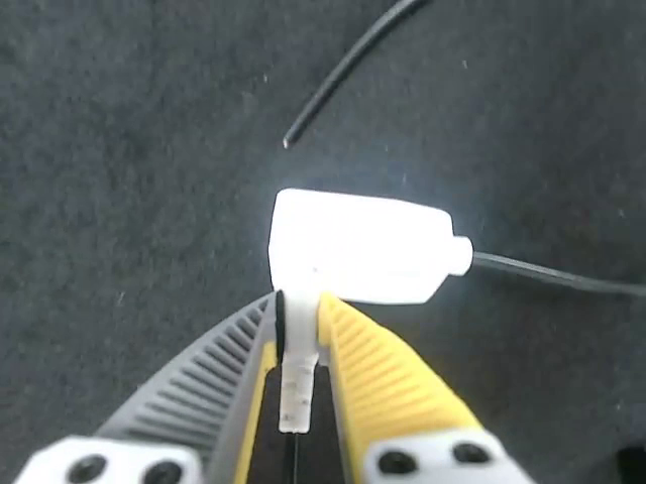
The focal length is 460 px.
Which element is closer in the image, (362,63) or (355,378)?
(355,378)

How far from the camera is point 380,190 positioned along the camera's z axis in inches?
5.50

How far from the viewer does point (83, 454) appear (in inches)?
2.78

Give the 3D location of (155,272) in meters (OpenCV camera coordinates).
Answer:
(-0.049, 0.011, 0.144)

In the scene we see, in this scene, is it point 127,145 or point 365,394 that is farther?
point 127,145

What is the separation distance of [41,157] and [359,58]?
92mm

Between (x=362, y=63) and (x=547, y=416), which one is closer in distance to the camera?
(x=362, y=63)

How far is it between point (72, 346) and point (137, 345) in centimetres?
2.1

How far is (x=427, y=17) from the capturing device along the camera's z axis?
0.124 meters

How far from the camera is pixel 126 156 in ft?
0.427

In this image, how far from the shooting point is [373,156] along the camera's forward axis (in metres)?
0.136

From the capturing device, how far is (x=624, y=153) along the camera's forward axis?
0.142 meters

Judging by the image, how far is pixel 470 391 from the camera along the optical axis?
6.75 inches

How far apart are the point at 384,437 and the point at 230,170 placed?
85 mm

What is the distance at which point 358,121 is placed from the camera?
0.433 ft

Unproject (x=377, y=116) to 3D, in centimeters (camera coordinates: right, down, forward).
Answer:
(1.9, -3.5, 13.2)

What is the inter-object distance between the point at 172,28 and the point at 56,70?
33 mm
